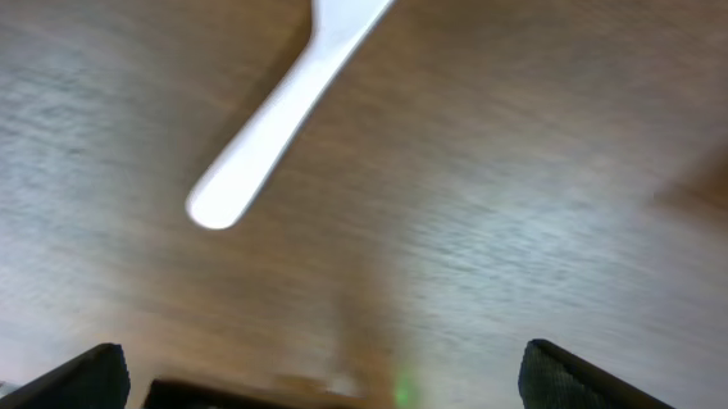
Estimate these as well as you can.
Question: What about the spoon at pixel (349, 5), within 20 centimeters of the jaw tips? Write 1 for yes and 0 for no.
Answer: 1

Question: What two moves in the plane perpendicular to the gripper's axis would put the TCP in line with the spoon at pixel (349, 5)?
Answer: right 0.7 centimeters, then up 7.4 centimeters

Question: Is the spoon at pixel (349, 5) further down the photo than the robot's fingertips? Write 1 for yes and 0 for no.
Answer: 0

